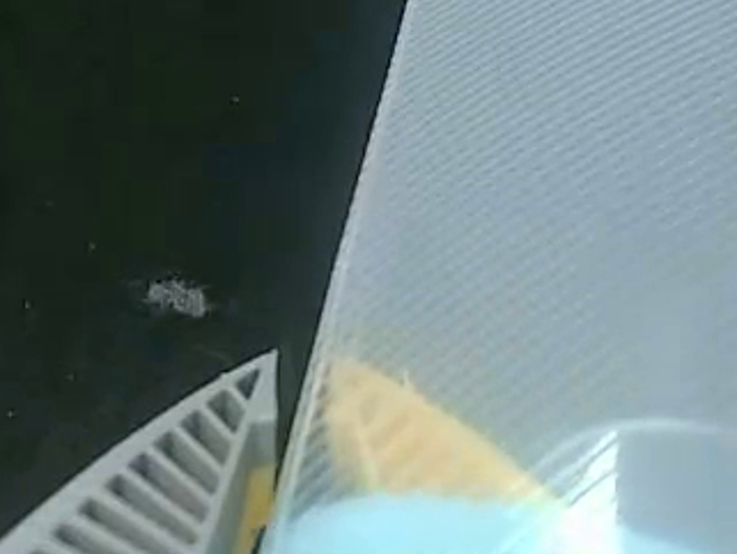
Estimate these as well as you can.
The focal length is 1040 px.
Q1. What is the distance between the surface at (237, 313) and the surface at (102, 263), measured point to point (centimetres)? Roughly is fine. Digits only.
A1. 3

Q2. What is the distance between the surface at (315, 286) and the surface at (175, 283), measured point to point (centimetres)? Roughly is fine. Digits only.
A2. 3

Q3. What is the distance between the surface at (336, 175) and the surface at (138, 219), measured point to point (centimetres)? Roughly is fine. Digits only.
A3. 5

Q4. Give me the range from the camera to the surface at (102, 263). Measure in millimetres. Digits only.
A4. 239

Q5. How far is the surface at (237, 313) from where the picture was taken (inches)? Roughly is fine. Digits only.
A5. 9

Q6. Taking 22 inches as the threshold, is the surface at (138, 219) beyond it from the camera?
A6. no

